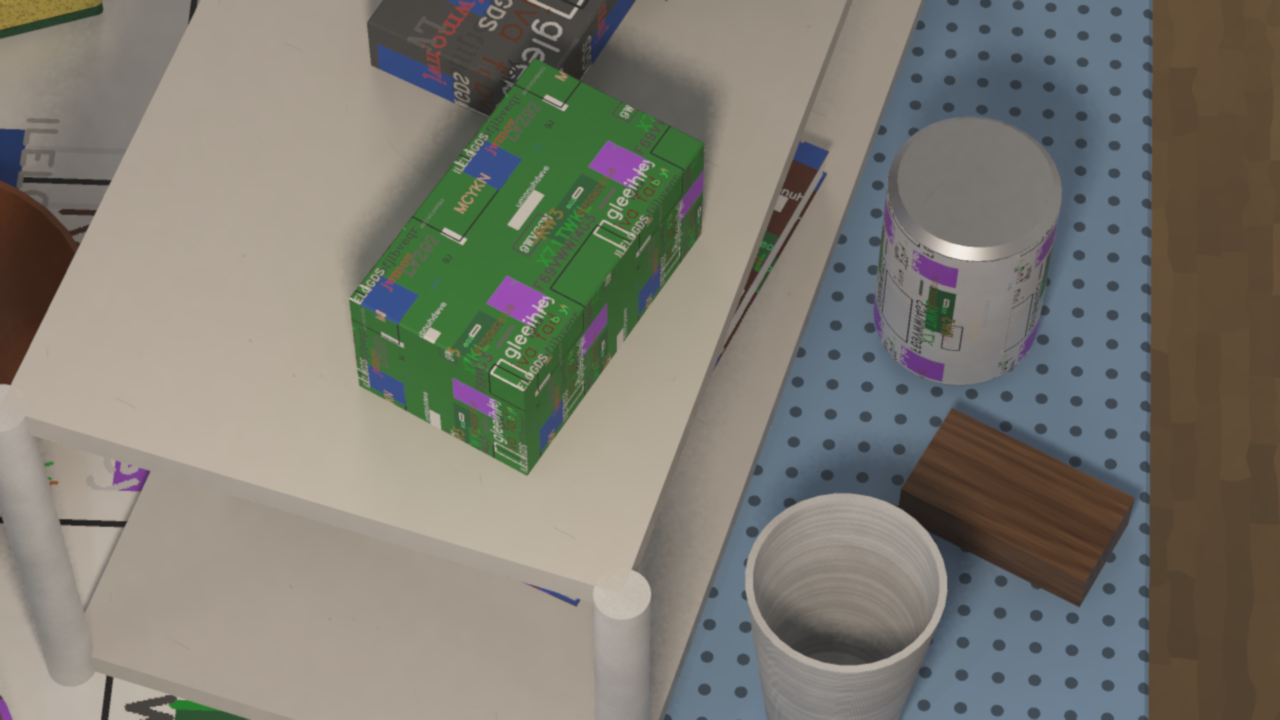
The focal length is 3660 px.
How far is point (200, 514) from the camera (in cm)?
157.3
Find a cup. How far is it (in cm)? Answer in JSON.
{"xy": [842, 608], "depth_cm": 152.6}
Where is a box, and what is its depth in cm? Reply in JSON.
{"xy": [528, 265], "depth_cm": 132.8}
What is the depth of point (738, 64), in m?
1.45
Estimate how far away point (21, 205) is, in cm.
161.7
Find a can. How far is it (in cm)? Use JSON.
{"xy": [965, 249], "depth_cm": 153.3}
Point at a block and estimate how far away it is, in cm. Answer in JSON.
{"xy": [1016, 507], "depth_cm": 156.6}
